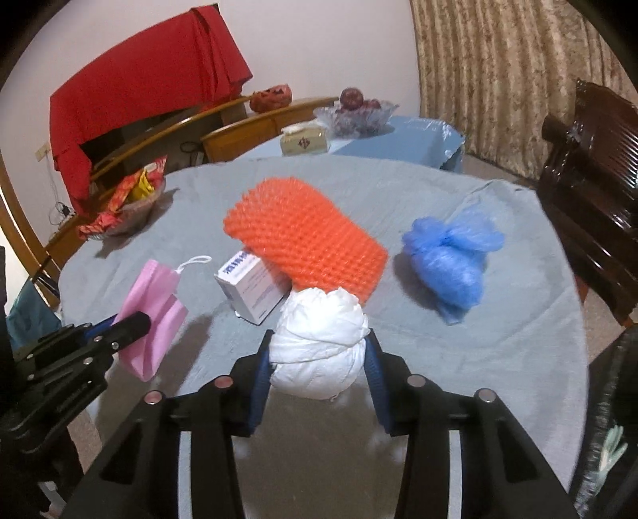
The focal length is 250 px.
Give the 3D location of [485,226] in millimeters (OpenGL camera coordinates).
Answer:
(157, 43, -192)

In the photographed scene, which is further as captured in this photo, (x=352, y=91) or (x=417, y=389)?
(x=352, y=91)

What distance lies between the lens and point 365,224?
305 millimetres

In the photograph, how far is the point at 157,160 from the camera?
516 mm

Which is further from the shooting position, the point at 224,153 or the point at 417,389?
the point at 224,153

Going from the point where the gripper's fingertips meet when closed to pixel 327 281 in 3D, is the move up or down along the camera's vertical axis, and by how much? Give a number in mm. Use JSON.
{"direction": "up", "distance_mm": 29}

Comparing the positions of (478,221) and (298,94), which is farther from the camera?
(298,94)

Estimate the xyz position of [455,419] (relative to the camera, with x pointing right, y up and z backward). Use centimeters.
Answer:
(4.5, -4.8, -6.1)

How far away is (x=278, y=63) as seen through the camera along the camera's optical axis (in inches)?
46.97

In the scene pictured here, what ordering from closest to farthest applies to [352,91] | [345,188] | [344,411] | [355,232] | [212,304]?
[344,411] → [355,232] → [212,304] → [345,188] → [352,91]

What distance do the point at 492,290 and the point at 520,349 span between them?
0.223ft

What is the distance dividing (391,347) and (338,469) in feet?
0.34

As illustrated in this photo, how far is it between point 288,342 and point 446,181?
1.258 ft

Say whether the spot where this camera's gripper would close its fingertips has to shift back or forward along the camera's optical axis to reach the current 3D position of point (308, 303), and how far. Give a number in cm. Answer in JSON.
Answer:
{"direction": "back", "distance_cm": 2.1}

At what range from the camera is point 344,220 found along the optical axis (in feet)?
0.77

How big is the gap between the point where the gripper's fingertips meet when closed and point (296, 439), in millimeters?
86

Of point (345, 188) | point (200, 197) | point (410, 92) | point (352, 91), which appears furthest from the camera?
point (410, 92)

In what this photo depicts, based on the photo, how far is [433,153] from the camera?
56.5 cm

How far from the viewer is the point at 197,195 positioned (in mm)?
522

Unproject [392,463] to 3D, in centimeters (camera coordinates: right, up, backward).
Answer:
(4.8, -12.6, -12.0)

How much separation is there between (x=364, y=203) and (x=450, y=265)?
0.647ft

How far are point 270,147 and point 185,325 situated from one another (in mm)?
640

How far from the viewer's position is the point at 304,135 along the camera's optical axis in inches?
20.92

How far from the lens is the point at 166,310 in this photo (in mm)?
165

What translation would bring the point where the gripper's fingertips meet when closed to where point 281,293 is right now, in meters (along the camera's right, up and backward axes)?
(-0.038, 0.016, -0.106)

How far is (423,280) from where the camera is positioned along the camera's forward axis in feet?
0.62

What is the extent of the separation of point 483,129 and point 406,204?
200.3 cm
